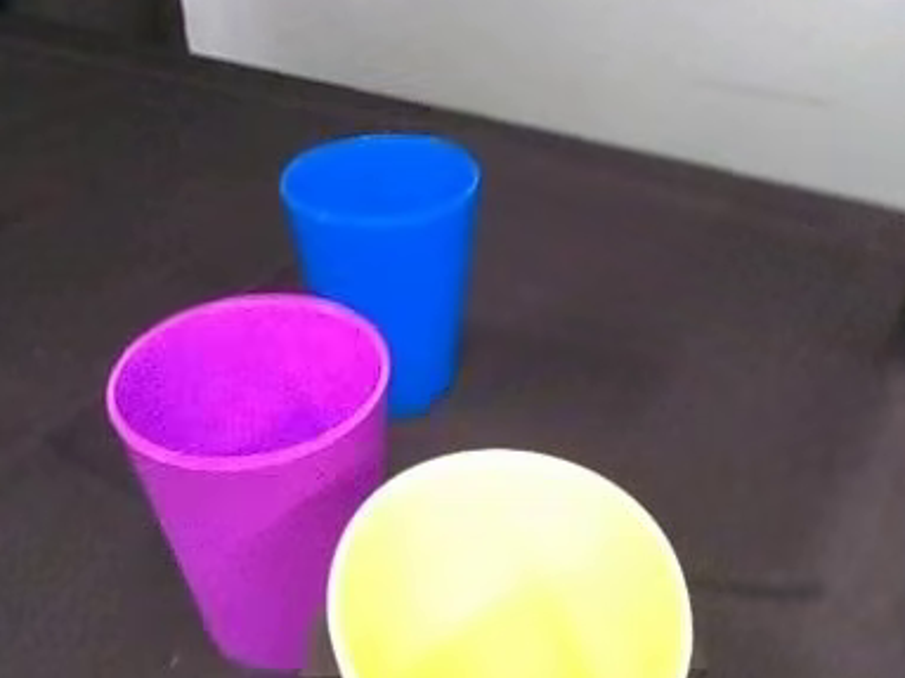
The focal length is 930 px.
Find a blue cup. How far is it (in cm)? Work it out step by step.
Location: (407, 270)
Edges: (305, 276), (466, 276)
Span in pixels = 466 - 305 = 161 px
Actual span ~ 5.2 cm
Distance = focal length * actual span / span in pixels = 930 * 5.2 / 161 = 30.0 cm
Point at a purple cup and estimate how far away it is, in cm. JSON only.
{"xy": [249, 405], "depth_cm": 25.0}
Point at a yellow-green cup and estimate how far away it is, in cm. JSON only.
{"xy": [511, 613], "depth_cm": 17.9}
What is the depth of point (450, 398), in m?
0.337
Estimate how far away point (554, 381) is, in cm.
34.4
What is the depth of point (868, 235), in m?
0.431
